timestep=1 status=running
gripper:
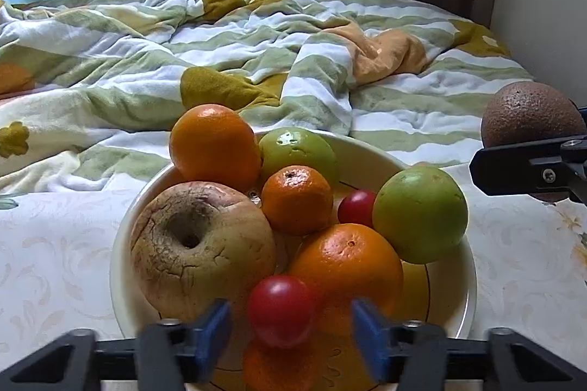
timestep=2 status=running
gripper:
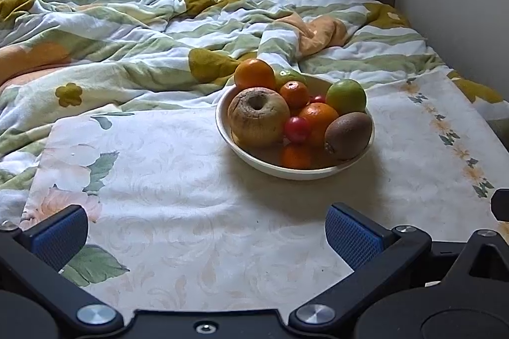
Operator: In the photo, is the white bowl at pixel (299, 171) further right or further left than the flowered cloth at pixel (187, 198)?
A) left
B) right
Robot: B
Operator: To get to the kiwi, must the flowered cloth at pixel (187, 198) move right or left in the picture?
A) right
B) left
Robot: A
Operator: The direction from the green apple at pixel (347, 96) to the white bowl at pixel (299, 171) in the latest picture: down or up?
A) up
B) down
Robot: B
